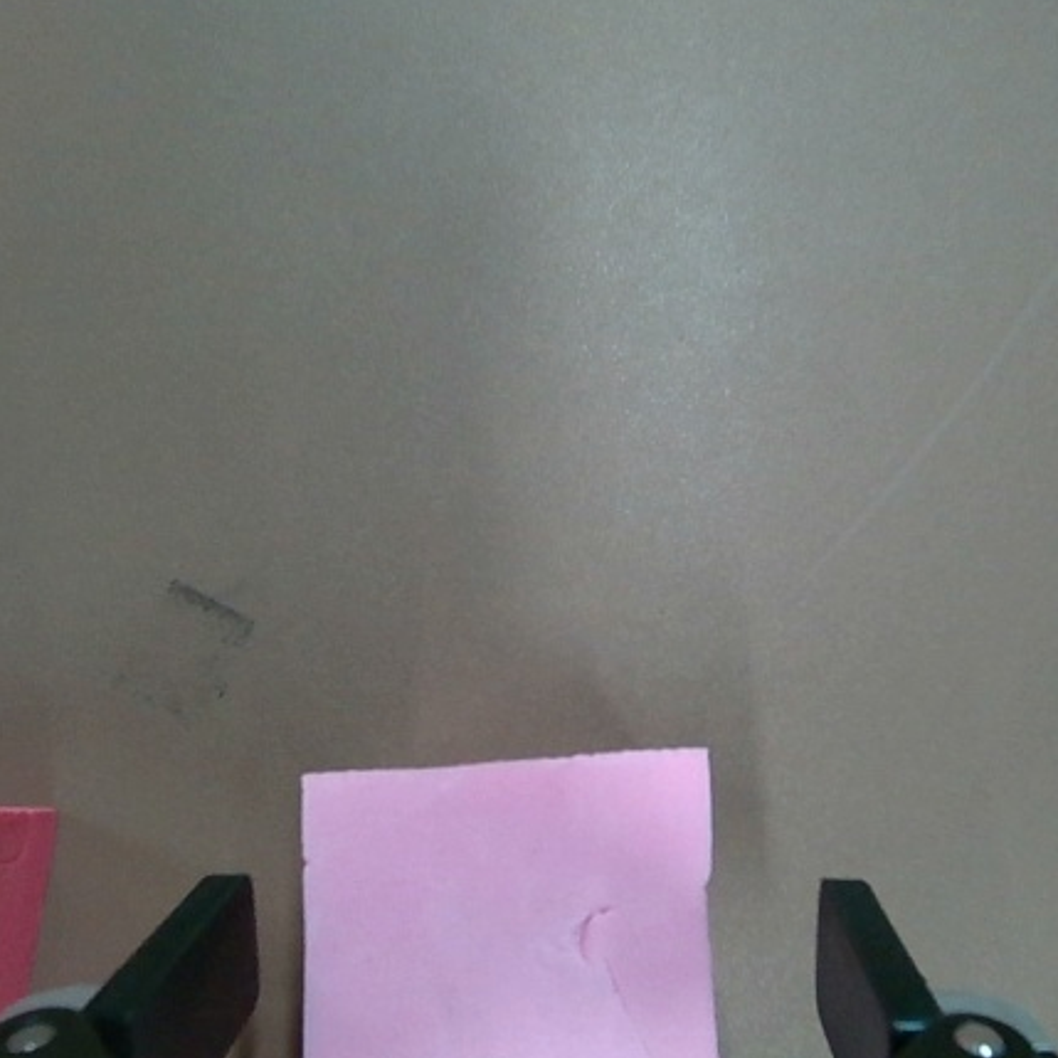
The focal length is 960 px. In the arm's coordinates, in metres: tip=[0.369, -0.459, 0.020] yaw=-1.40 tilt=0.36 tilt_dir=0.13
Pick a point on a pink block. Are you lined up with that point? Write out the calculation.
Pink block: pixel (509, 1000)
Where the gripper would land: (537, 934)
Error right in the image: about -0.004 m
Error up in the image: about -0.009 m
Image right, in the arm's axes = (cos(yaw), sin(yaw)) = (cos(-1.40), sin(-1.40)) = (0.170, -0.985)
Image up, in the arm's axes = (-sin(yaw), cos(yaw)) = (0.985, 0.170)
Move = error right * image right + error up * image up = -0.004 * (0.170, -0.985) + (-0.009) * (0.985, 0.170) = (-0.010, 0.002) m
New position = tip + move = (0.369, -0.459) + (-0.010, 0.002) = (0.359, -0.457) m
Length of the move = sqrt((-0.010)^2 + 0.002^2) = 0.010 m
Lined up (within 0.02 m)? 0.010 < 0.02, so yes
